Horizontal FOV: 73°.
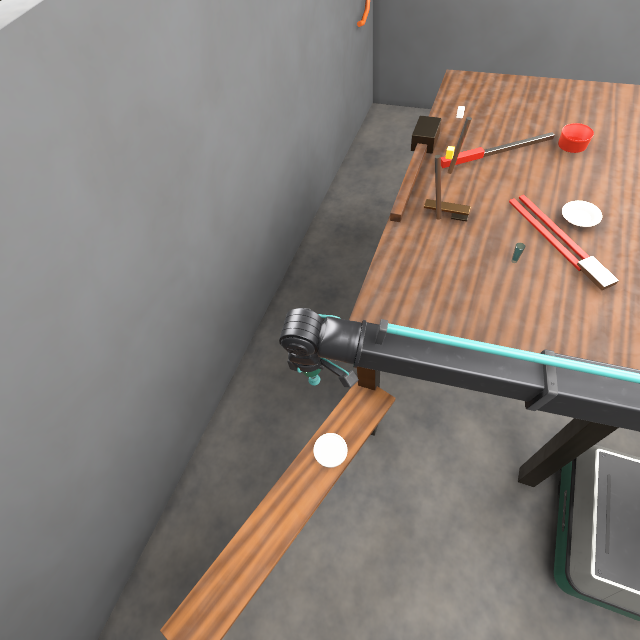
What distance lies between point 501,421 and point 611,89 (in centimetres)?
135.7

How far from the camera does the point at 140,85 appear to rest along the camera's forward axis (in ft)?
3.627

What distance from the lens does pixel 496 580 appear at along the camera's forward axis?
1.496 meters

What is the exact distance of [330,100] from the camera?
2360 mm

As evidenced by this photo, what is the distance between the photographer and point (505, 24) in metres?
2.474

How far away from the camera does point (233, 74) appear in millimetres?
1469

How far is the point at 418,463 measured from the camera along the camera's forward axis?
5.696 ft

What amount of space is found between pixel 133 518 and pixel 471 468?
4.224ft

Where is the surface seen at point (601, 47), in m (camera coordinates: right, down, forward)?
(1.574, -1.523, 2.405)

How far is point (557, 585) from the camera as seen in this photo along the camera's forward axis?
4.825ft

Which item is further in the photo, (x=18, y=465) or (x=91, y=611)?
(x=91, y=611)

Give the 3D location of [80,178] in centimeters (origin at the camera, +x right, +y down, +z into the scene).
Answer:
(-56.0, -33.1, 100.6)

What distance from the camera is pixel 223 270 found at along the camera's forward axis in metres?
1.722

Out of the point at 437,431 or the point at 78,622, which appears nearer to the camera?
the point at 78,622

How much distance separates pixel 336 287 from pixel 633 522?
1512mm

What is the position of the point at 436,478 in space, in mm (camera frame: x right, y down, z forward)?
(460, 626, 1698)

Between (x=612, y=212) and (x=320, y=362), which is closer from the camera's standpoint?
(x=320, y=362)

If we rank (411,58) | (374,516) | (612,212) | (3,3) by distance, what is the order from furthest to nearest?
(411,58) > (374,516) > (612,212) > (3,3)

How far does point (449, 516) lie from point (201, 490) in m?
0.986

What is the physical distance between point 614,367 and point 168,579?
1.643m

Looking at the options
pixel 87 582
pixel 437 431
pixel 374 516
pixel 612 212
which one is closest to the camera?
pixel 612 212

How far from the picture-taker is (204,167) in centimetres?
144.2

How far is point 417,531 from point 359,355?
1204mm
